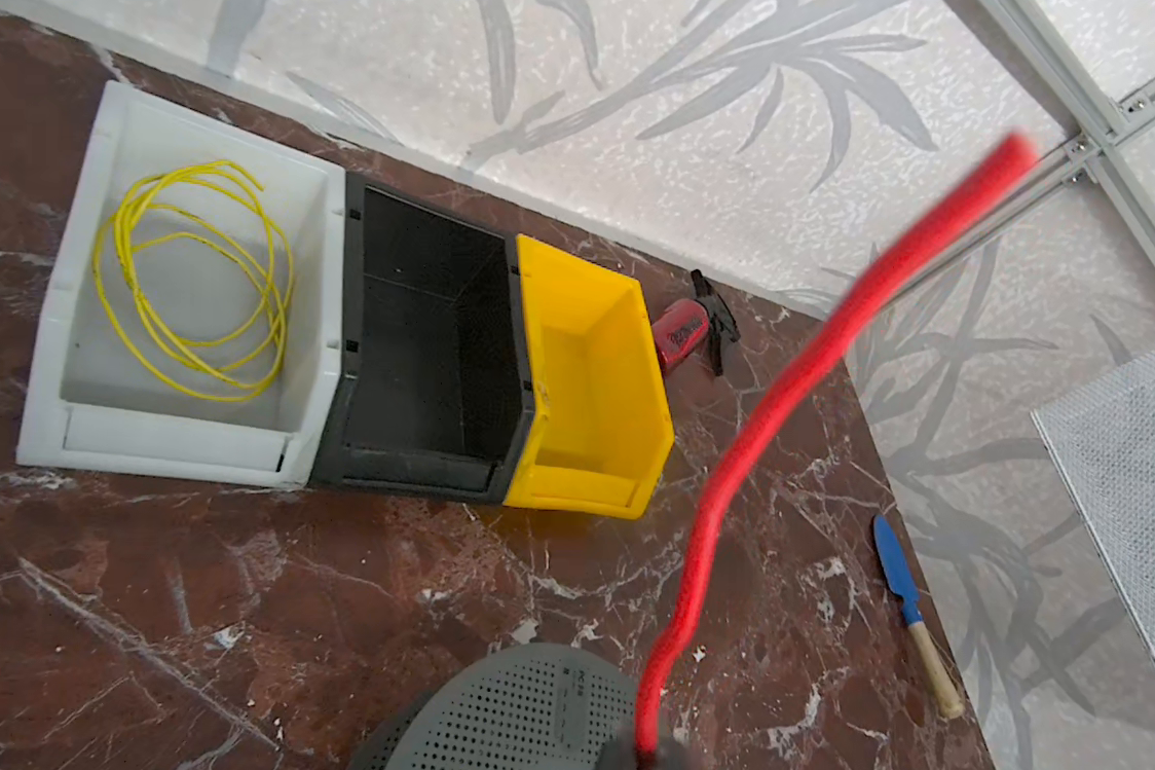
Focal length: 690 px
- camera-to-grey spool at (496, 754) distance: 343 mm
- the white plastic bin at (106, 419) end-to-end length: 186 mm
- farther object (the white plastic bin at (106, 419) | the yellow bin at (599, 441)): the yellow bin
